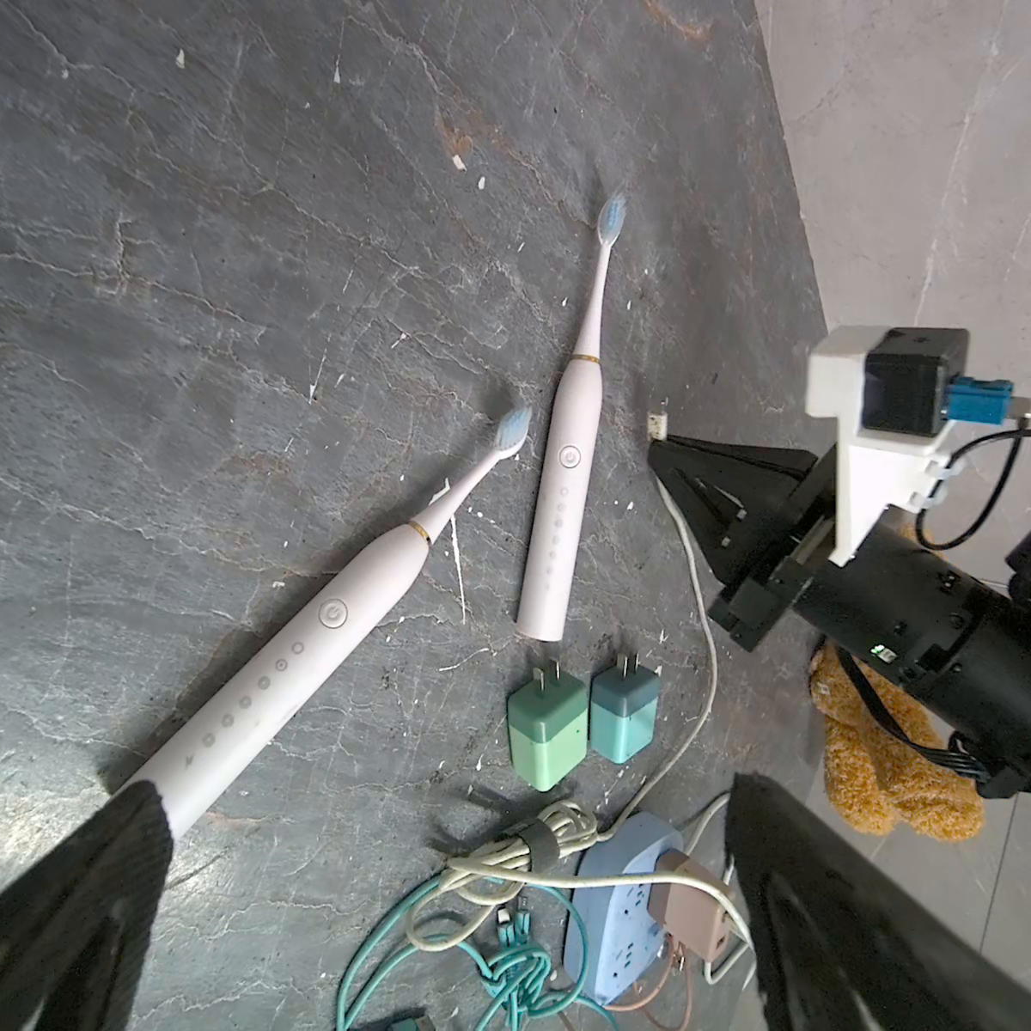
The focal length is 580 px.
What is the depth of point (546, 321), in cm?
29.1
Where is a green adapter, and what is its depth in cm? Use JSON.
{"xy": [548, 710], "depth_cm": 30.1}
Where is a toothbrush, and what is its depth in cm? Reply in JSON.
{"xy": [576, 410], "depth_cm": 29.1}
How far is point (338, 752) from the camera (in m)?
0.25
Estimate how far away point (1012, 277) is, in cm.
44.7
